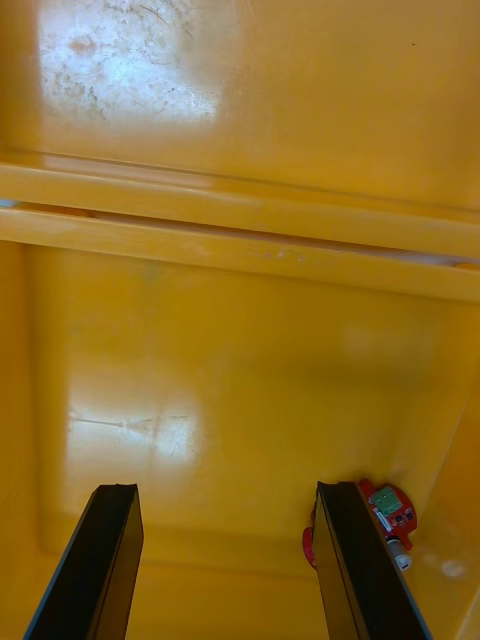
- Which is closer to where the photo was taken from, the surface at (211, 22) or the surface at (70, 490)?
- The surface at (211, 22).
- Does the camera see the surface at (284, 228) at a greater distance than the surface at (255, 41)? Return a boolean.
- False
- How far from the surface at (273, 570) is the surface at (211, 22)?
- 39.1 cm.
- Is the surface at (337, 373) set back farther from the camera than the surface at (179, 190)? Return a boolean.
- True
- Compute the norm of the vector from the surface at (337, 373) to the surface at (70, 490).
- 22.2 cm.
